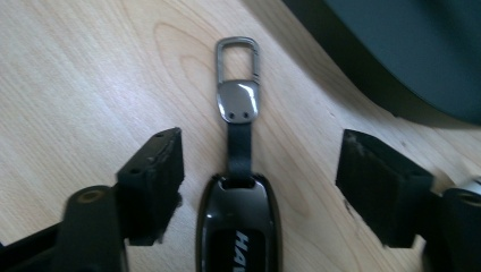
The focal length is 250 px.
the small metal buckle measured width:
2.0cm
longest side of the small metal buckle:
4.3cm
